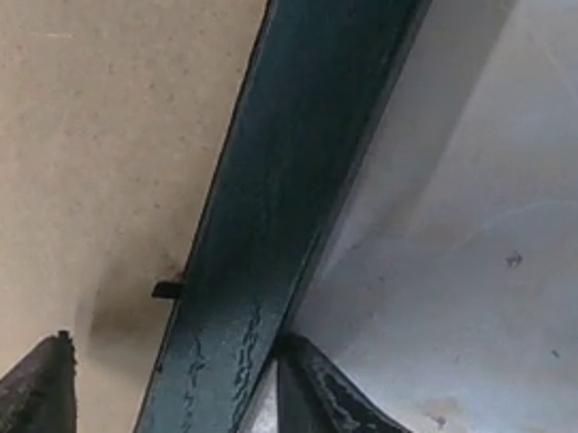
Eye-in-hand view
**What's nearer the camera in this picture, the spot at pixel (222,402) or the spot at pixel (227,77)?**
The spot at pixel (227,77).

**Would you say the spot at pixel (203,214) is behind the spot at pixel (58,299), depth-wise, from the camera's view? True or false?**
False.

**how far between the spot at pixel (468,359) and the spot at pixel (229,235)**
4.0 centimetres.

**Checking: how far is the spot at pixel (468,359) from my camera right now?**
13.9 centimetres.

